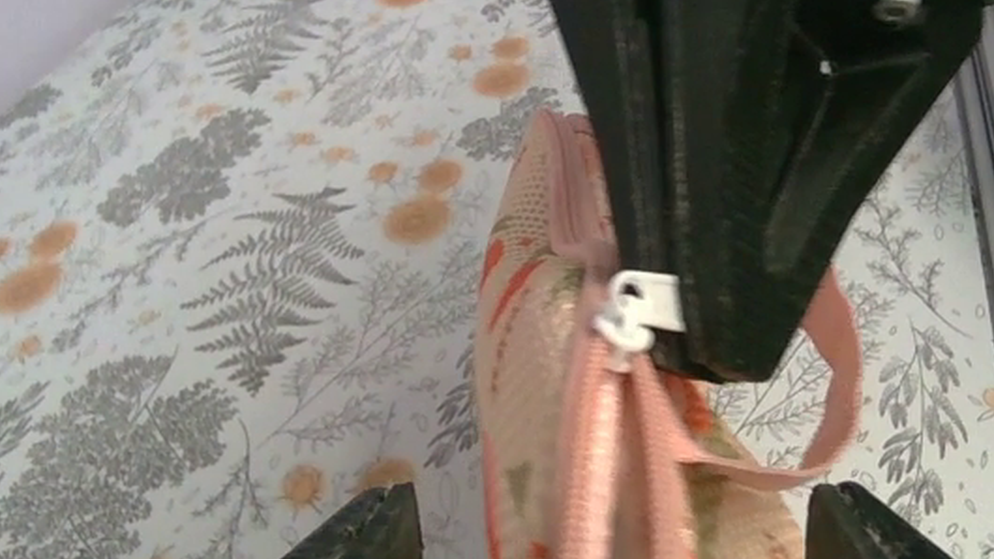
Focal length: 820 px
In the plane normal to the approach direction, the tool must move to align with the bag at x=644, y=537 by 0.004m to the right and 0.007m down.
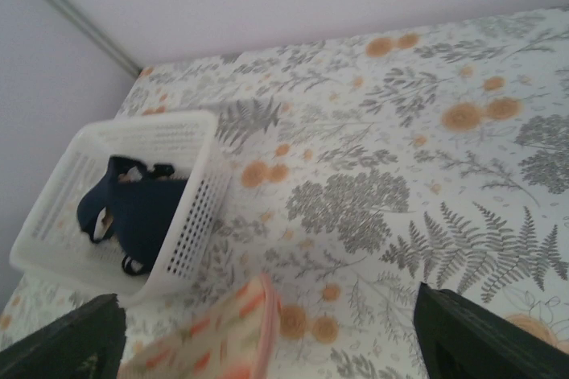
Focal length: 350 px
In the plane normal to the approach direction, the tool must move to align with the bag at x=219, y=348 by 0.040m to the left and 0.132m down.
